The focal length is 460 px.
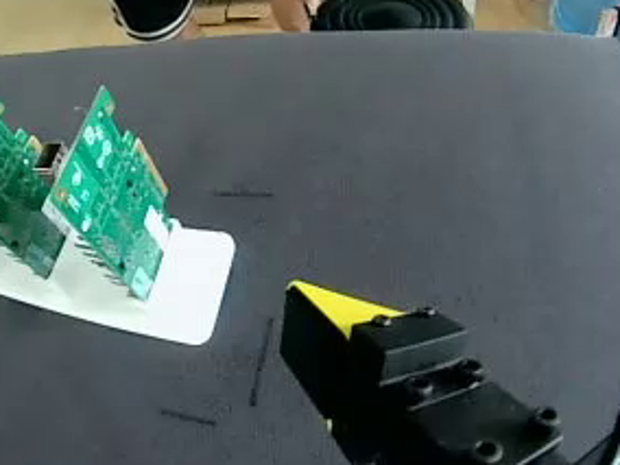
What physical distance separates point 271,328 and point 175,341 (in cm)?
6.0

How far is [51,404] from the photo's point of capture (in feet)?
0.836

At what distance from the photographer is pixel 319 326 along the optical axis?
111 mm

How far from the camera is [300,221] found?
1.024ft

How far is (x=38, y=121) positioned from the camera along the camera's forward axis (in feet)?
1.274

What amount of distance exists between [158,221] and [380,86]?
0.213 meters

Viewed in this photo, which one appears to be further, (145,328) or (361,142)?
(361,142)

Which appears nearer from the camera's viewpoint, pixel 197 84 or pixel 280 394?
pixel 280 394

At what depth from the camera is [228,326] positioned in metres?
0.280

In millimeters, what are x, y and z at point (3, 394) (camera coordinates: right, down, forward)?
(-196, 126, 257)

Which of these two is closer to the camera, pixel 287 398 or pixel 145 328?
pixel 287 398

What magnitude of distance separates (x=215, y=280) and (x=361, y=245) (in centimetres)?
9.6

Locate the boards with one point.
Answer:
(36, 180)

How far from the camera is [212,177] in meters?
0.337

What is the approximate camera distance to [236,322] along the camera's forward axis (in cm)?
28.2

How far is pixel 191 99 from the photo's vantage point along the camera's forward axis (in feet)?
1.248

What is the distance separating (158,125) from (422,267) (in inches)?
9.64

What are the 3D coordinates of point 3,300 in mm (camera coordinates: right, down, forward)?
(-225, 63, 294)
